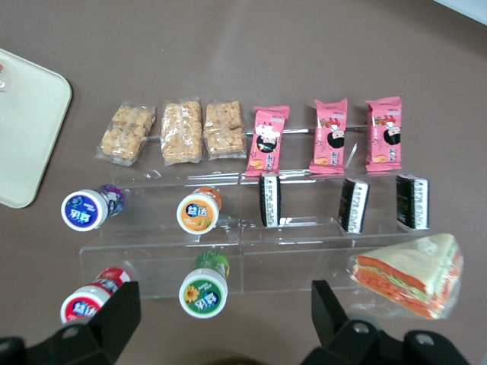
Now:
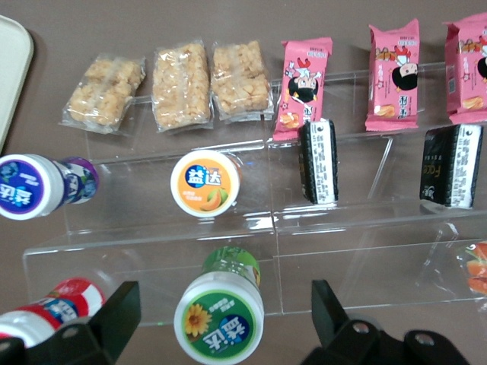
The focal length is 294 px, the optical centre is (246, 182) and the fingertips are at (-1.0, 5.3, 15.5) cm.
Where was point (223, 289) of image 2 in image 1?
[205, 278]
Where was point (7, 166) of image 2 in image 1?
[75, 199]
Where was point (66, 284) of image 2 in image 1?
[109, 270]
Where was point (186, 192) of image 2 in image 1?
[185, 219]
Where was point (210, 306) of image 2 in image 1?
[198, 287]
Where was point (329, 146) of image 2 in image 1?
[275, 192]
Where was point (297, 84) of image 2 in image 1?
[263, 140]
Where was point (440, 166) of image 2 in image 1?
[345, 206]
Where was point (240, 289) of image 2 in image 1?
[215, 278]
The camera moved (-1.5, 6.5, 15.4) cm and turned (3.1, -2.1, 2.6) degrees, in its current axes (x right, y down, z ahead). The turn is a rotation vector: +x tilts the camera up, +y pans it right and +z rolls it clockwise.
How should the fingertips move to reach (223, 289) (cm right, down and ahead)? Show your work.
Match in image 1: (205, 278)
Lens distortion: small
Corrected for the turn = (205, 278) rotated by (-3.1, 2.1, -2.6) degrees = (220, 297)
Disparity in y = 297 - 289 = 8 px, too small to triangulate
Depth: about 17.6 cm
Right of the camera = (x - centre x) * depth / focal length = (223 - 246) * 17.6 / 294 = -1.4 cm
Down from the camera = (y - centre y) * depth / focal length = (289 - 182) * 17.6 / 294 = 6.4 cm
From the fingertips = (right, down, depth) - fingertips = (-1.4, 6.4, 17.6) - (-1.0, 5.3, 15.5) = (-0.4, 1.1, 2.1) cm
Would closing now pinch that exact spot? no
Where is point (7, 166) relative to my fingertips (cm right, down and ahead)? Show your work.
Match in image 1: (75, 199)
Lens distortion: small
Corrected for the turn = (75, 199) rotated by (-3.1, 2.1, -2.6) degrees = (90, 222)
Disparity in x = 90 - 7 = 83 px
Pixels from centre = 90 - 246 = -156 px
Depth = (focal length * move right - pixels from centre * move ahead) / disparity = (294 * (-1.5) - (-156) * 15.4) / 83 = (-441 - (-2402.4)) / 83 = 1961.4 / 83 = 23.6 cm
Right of the camera: about -19.5 cm
Down from the camera: about -1.3 cm
From the fingertips = (right, down, depth) - fingertips = (-19.5, -1.3, 23.6) - (-1.0, 5.3, 15.5) = (-18.5, -6.6, 8.1) cm
Would closing now pinch that exact spot? no
